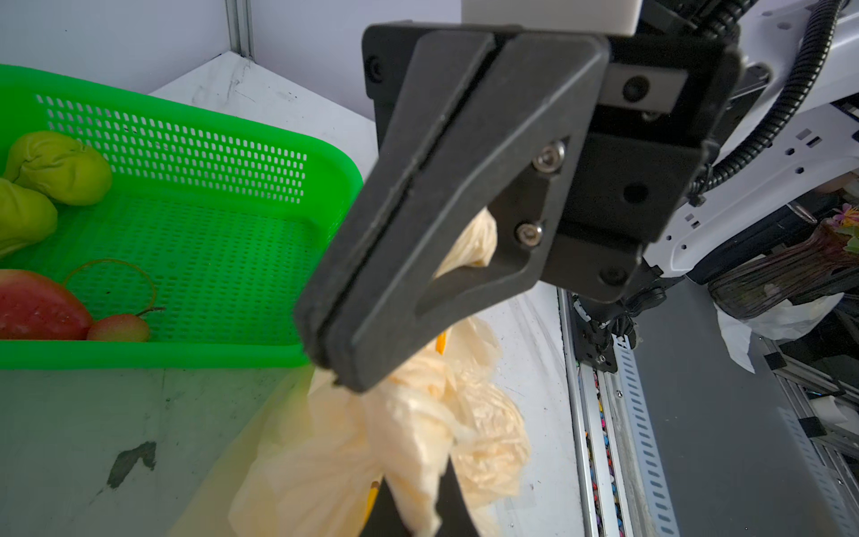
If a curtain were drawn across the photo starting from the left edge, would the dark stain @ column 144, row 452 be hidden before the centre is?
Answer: yes
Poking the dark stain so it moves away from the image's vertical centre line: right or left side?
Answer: right
